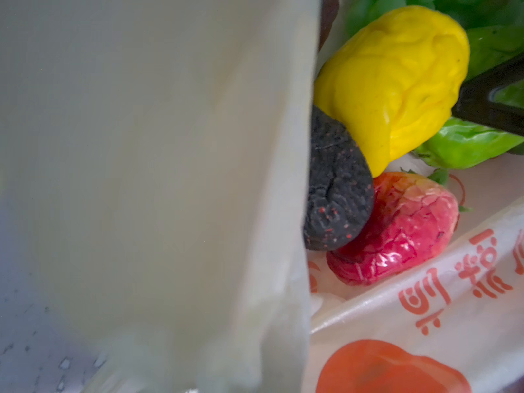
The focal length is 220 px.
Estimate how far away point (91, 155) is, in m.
0.11
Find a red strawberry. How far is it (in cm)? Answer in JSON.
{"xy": [400, 235], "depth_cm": 10.1}
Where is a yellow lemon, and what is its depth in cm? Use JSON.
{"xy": [393, 82], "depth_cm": 9.0}
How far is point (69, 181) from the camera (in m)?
0.10
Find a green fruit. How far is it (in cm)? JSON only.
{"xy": [468, 142], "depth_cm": 13.4}
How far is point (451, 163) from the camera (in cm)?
14.3
